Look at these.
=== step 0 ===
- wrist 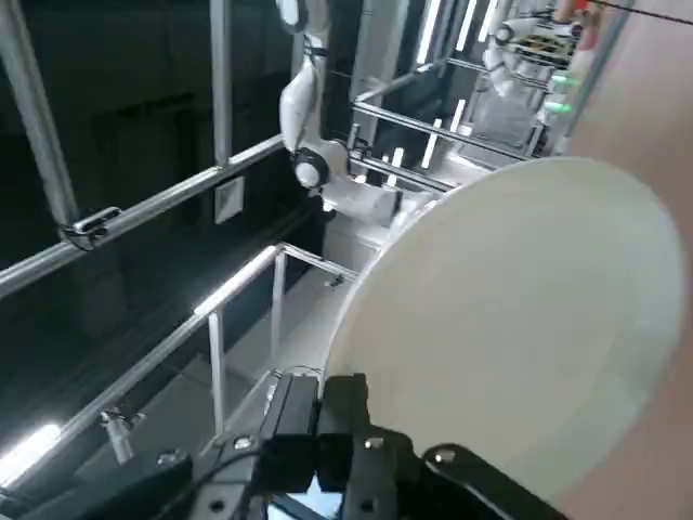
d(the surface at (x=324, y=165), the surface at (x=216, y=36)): 1.9 feet
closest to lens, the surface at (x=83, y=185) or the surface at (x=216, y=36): the surface at (x=216, y=36)
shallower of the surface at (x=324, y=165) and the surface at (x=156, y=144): the surface at (x=324, y=165)
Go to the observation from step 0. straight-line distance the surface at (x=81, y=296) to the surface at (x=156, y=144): 4.5 feet
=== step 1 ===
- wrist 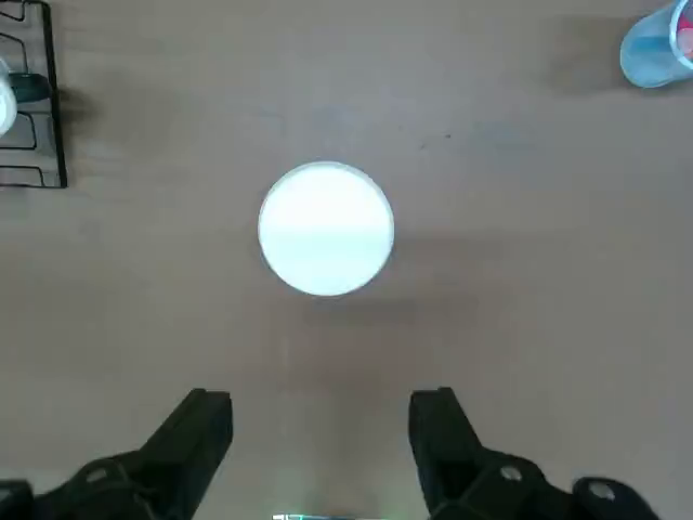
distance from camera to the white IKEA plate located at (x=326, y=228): 1.8 feet
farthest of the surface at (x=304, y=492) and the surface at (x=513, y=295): the surface at (x=304, y=492)
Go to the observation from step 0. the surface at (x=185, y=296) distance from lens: 15.2 feet
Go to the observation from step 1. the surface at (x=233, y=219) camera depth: 1.9 feet
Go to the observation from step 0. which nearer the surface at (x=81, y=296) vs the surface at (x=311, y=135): the surface at (x=311, y=135)
